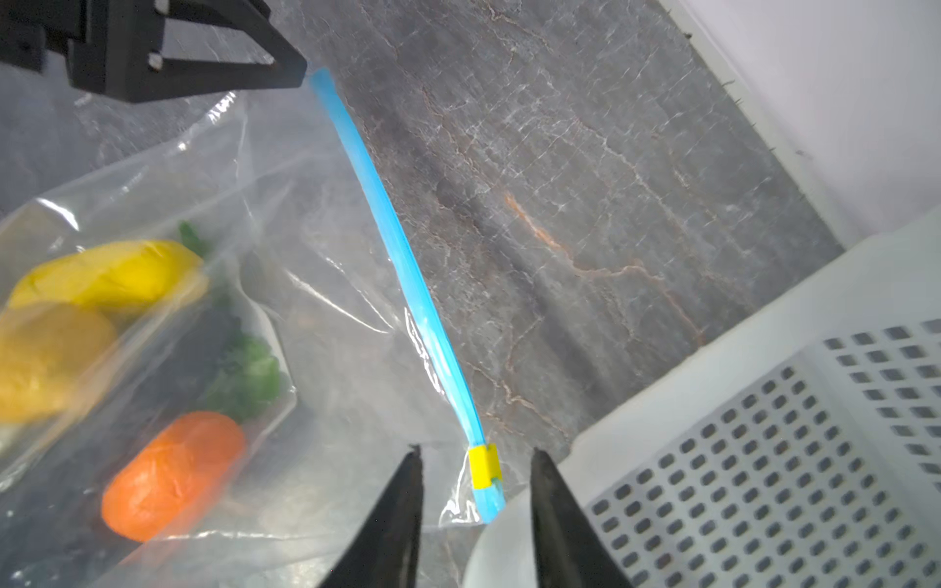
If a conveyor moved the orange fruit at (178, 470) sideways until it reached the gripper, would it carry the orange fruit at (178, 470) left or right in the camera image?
right
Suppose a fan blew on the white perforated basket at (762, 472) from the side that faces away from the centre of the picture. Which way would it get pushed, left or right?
left
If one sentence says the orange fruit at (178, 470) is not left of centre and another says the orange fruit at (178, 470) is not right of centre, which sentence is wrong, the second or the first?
the first
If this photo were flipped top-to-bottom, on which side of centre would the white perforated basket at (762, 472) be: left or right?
right
